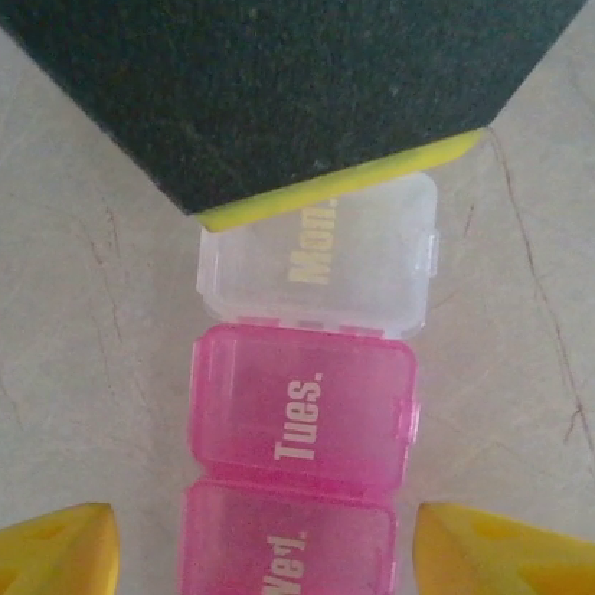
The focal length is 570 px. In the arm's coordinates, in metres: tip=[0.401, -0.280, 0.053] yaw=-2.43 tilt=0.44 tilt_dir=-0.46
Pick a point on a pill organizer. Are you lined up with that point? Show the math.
Pill organizer: at (309, 411)
Going straight down, the gripper lands at: (275, 510)
Error right in the picture ≈ 0.006 m
Error up in the picture ≈ 0.018 m
Picture right, in the arm's axes = (cos(yaw), sin(yaw)) = (cos(-2.43), sin(-2.43)) = (-0.757, -0.653)
Picture up, in the arm's axes = (-sin(yaw), cos(yaw)) = (0.653, -0.757)
Move = error right × picture right + error up × picture up = 0.006 × (-0.757, -0.653) + 0.018 × (0.653, -0.757) = (0.007, -0.018) m
Target = tip + move = (0.401, -0.280) + (0.007, -0.018) = (0.408, -0.298) m
Distance to move = √(0.007² + (-0.018)²) = 0.019 m
Lined up (within 0.02 m)? 0.019 < 0.02, so yes
